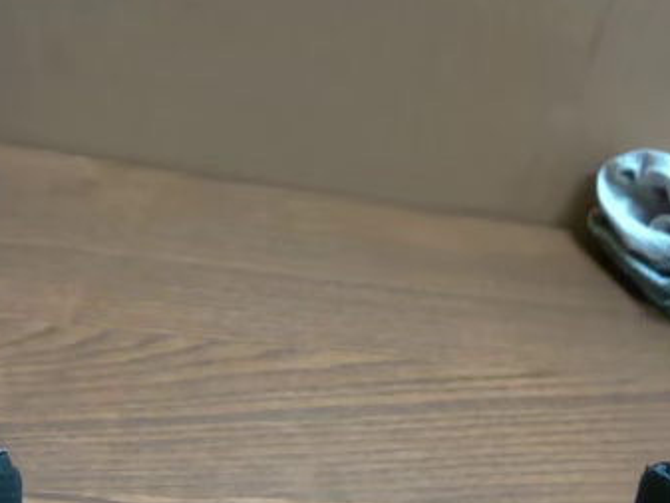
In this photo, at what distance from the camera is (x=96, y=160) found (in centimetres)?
58.4

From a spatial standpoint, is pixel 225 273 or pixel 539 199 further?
pixel 539 199

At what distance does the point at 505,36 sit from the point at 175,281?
0.363m

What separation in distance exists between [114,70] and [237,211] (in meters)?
0.159

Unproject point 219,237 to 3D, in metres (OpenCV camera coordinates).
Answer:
(-0.092, -0.011, 0.516)

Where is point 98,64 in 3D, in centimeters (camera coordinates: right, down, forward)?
(-20.0, -15.8, 54.6)

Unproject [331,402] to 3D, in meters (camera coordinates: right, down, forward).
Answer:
(-0.002, 0.088, 0.374)

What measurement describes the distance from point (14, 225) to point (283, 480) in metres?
0.281

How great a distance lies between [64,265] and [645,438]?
0.398 meters

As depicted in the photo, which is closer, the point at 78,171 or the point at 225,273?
the point at 225,273

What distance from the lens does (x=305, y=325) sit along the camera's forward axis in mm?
437

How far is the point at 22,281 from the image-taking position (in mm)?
406

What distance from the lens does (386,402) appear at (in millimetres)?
386

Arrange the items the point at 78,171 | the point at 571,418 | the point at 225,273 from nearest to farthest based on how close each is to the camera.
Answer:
the point at 571,418 < the point at 225,273 < the point at 78,171

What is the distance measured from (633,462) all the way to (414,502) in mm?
158

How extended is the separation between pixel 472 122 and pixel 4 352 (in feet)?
1.485

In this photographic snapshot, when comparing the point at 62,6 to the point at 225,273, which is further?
the point at 62,6

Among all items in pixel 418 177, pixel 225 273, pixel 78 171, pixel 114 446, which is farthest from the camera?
pixel 418 177

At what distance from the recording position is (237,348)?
15.61 inches

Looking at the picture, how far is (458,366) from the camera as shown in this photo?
43.7cm

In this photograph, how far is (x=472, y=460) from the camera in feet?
1.183

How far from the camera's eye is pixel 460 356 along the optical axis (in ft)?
1.467

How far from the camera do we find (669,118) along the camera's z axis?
65.4 cm
